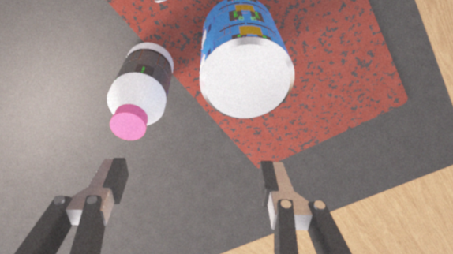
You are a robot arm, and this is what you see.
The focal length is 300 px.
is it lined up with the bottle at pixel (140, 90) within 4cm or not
No.
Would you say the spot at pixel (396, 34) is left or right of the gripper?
Right.
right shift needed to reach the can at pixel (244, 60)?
Yes.
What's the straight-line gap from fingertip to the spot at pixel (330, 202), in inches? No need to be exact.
Around 16in.
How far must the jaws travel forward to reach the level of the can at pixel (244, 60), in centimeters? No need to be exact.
Around 9cm.
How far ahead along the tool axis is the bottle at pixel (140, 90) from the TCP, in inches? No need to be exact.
Around 4in.
